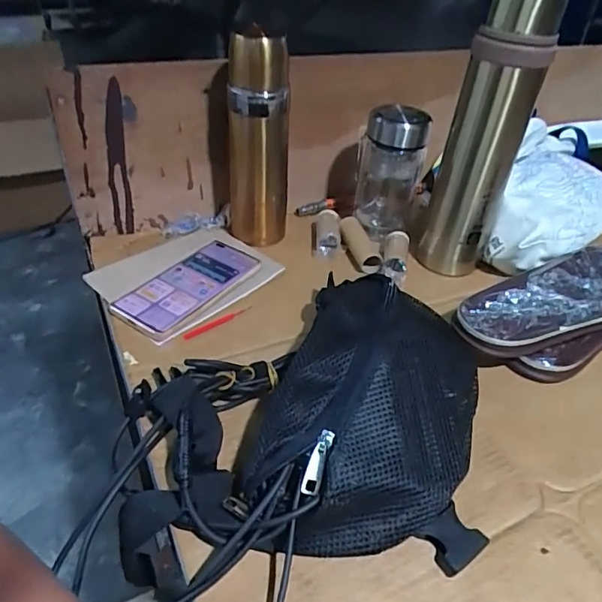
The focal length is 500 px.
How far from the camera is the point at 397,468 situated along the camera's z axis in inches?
13.66

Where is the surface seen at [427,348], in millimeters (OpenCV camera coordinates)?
(105, 40, 416)

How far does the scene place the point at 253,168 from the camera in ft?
1.898

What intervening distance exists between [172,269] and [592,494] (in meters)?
0.449

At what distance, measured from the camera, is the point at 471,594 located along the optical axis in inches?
13.14

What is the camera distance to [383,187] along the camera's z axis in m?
0.722

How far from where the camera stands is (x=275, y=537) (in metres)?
0.338

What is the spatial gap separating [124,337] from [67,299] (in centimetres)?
143.3

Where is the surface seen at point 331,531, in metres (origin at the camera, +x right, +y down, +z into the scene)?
(0.021, 0.156, 0.339)

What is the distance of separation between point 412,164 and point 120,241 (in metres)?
0.375

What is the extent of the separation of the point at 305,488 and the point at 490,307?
278 mm

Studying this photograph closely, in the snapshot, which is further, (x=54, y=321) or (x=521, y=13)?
(x=54, y=321)

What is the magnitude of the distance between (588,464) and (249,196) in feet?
1.461

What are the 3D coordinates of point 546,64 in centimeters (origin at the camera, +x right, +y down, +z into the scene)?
(23.6, -22.8, 48.3)

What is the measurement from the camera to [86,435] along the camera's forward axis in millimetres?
1327

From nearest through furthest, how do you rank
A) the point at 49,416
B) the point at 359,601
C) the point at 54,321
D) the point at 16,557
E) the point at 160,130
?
the point at 16,557, the point at 359,601, the point at 160,130, the point at 49,416, the point at 54,321

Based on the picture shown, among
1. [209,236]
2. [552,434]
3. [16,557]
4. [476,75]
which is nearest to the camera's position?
[16,557]

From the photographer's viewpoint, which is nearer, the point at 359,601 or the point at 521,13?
the point at 359,601

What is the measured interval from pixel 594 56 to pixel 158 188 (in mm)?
710

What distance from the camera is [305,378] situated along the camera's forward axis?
384mm

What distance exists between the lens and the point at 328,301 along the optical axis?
0.494 m

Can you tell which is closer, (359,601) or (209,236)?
(359,601)

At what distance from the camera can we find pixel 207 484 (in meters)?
0.363
